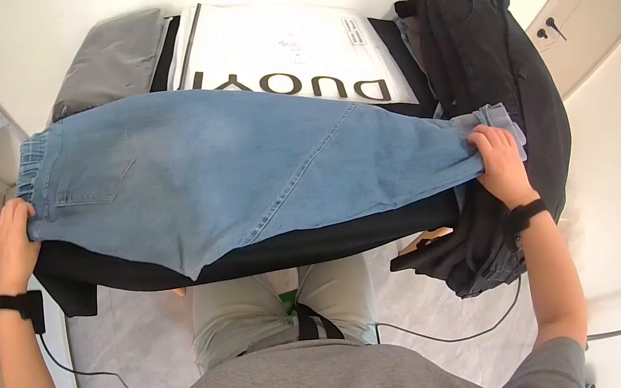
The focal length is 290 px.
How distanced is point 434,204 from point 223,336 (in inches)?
17.98

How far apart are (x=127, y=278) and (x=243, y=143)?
1.110 feet

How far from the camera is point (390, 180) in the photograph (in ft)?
1.472

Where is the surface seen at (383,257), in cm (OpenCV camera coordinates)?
(32.5, 27.2, 122.1)

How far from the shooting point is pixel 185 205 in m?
0.344

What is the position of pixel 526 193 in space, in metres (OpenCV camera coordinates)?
(0.330, -0.007, 0.349)

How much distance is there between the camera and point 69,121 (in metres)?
0.351

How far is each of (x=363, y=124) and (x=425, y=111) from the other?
190mm

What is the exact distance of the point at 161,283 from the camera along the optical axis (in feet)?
1.485

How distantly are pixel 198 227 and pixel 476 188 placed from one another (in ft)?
1.450

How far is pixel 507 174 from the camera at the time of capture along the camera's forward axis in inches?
14.42

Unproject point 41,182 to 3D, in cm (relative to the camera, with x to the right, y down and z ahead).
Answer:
(-40.7, -2.8, 29.7)

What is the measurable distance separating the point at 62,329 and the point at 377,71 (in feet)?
4.194

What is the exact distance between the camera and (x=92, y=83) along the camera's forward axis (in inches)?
14.99

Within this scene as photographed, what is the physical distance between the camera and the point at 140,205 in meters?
0.334

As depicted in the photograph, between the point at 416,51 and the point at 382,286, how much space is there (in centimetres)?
92.3

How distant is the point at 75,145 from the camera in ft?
1.138

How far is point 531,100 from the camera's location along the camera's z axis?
0.467m
